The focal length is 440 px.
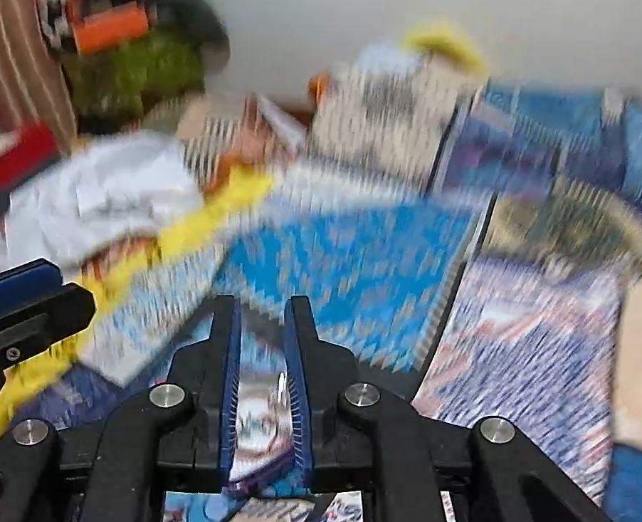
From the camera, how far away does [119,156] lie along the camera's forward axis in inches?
36.71

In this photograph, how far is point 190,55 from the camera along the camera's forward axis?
1.65 meters

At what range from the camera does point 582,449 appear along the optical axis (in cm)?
23.6

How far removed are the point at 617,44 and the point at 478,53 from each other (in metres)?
0.52

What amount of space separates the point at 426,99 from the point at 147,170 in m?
0.64

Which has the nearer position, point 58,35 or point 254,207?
point 254,207

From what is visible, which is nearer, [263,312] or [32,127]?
[263,312]

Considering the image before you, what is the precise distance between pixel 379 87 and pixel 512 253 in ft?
1.32

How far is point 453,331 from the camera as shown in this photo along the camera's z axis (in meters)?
0.37

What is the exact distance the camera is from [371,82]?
70.5cm

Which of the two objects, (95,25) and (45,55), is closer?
(95,25)

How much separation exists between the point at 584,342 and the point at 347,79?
59.1 cm

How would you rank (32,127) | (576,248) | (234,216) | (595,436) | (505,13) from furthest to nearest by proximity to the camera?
(505,13) → (32,127) → (234,216) → (576,248) → (595,436)

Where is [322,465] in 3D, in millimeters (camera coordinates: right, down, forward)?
(1, 36, 72)

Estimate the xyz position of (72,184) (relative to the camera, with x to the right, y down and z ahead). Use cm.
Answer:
(-51.9, -15.3, 80.9)

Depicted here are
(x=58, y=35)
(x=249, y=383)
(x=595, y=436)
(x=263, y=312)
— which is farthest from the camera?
(x=58, y=35)

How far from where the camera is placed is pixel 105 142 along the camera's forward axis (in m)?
0.97

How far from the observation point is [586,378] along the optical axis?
0.921 ft

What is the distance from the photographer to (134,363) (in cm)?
38.3

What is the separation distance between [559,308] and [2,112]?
76.59 inches

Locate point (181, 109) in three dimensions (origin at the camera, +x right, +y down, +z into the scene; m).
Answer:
(-0.409, -0.446, 1.197)

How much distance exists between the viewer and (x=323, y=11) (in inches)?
56.70

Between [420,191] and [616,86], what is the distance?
114.7 centimetres
